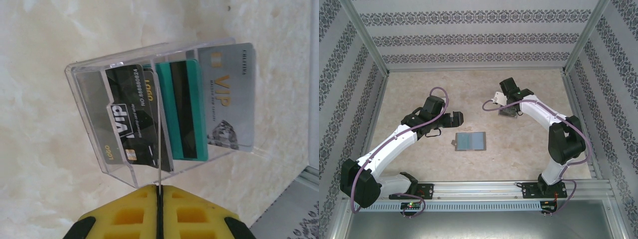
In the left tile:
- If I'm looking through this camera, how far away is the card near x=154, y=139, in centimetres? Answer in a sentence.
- The estimated depth of the card near x=154, y=139 from the camera is 15.7 cm.
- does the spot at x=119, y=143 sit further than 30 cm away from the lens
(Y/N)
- N.
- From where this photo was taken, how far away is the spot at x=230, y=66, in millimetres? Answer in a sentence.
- The camera is separated from the spot at x=230, y=66 by 151 mm.
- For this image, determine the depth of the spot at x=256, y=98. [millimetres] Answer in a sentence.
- From the lens, the spot at x=256, y=98 is about 285 mm away.
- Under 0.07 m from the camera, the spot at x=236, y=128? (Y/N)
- N.
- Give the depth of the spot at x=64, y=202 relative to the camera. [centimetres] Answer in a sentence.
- The depth of the spot at x=64, y=202 is 18.2 cm.
